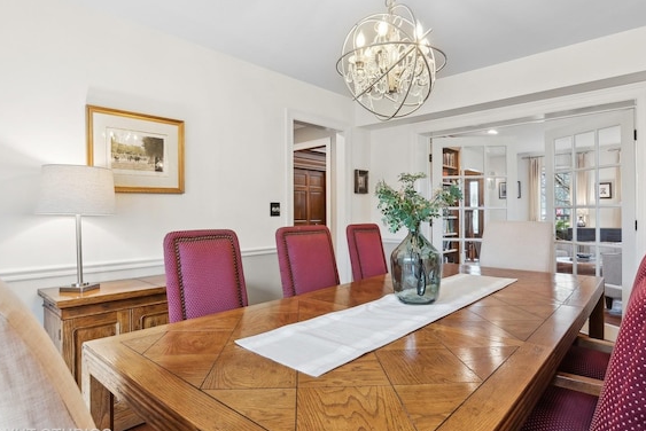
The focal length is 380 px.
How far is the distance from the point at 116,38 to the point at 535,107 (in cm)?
317

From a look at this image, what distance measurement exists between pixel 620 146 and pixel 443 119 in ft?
4.67

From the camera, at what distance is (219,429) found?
0.66 meters

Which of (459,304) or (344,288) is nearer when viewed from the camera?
(459,304)

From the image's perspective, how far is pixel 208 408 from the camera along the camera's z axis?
0.72 meters

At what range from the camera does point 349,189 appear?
4.00m

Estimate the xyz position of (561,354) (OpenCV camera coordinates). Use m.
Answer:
(0.70, 0.41, 1.12)

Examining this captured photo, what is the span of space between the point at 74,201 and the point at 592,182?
3.87m

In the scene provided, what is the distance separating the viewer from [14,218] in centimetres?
192

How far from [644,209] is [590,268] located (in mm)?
739

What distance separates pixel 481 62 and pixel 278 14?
1.75 meters

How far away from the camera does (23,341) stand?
45 cm

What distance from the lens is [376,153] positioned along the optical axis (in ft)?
13.9

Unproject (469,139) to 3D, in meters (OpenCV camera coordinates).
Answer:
(1.55, -0.80, 4.00)

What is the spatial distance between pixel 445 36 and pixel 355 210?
1948mm

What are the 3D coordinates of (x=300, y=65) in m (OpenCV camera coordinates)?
(-0.19, -1.24, 3.11)

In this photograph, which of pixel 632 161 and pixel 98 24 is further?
pixel 632 161

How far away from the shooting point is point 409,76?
6.13ft

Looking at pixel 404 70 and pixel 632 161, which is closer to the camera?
pixel 404 70

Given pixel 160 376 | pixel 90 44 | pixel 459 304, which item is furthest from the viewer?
pixel 90 44

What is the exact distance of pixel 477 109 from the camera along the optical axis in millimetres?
3422

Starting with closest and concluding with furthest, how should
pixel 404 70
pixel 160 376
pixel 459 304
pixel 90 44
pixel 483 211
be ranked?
pixel 160 376 < pixel 459 304 < pixel 404 70 < pixel 90 44 < pixel 483 211

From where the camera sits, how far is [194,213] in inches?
105
